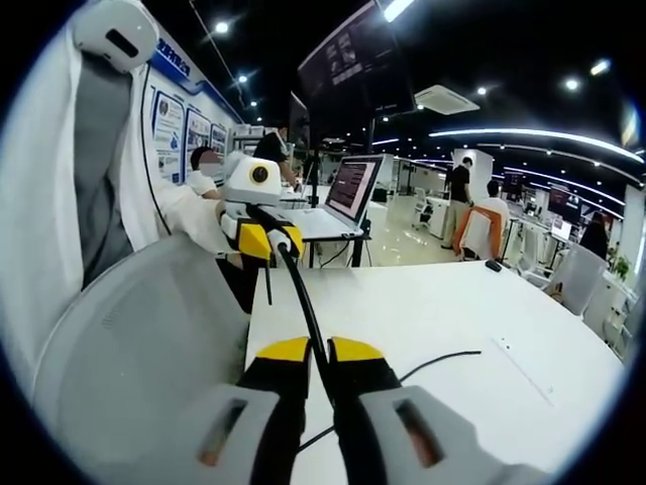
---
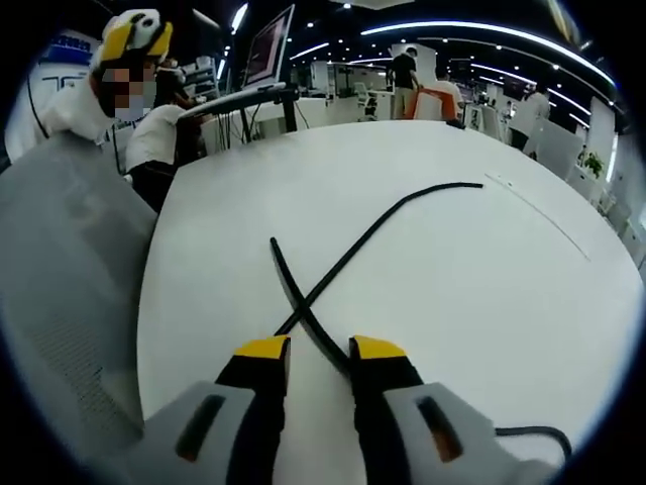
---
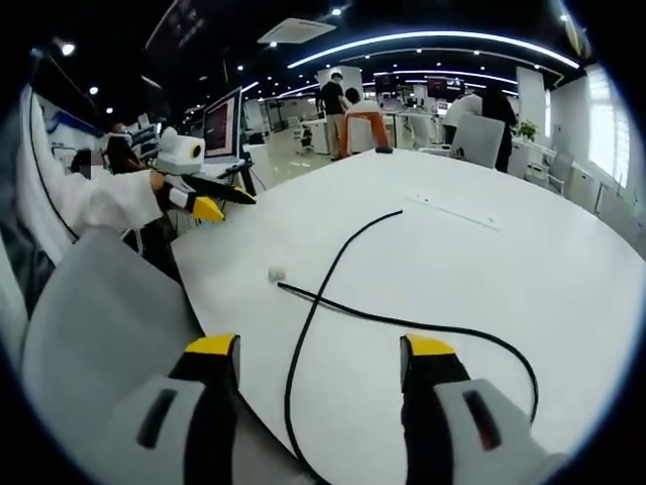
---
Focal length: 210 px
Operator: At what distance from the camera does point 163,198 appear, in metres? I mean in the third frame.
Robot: ~0.3 meters
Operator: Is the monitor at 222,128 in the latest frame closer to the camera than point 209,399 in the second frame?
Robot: no
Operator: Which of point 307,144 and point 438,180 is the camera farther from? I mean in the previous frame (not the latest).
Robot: point 307,144
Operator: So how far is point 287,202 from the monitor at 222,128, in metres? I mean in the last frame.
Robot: ~0.4 meters
